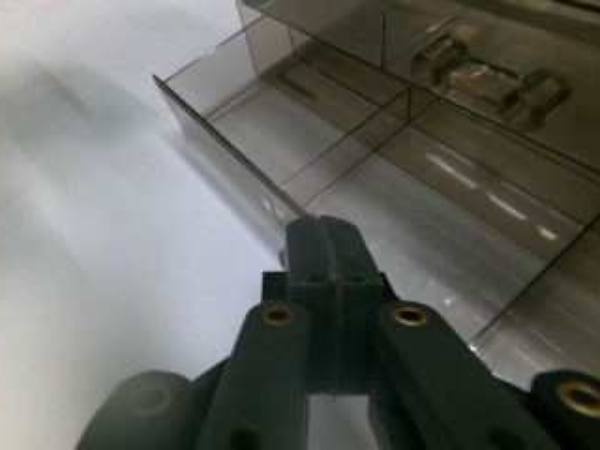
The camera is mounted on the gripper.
Which is at less depth: pixel (x=310, y=92) or the open bottom drawer near (x=449, y=216)?
open bottom drawer near (x=449, y=216)
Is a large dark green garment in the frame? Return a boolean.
false
Between pixel (x=4, y=128) and pixel (x=392, y=21), what's the distance (inches)? No need to be exact.
9
